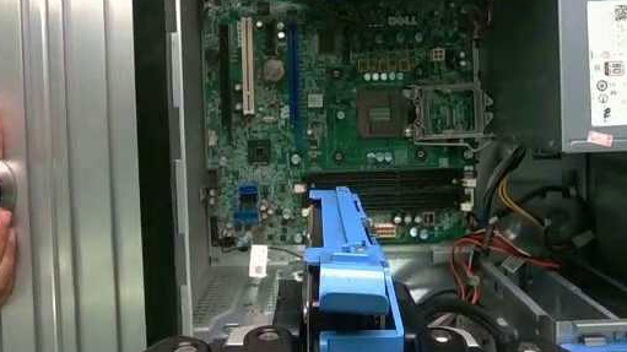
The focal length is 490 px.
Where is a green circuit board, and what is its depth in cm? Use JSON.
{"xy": [314, 81], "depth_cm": 43.9}
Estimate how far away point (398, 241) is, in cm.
44.3
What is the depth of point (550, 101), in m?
0.31
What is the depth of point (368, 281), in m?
0.12
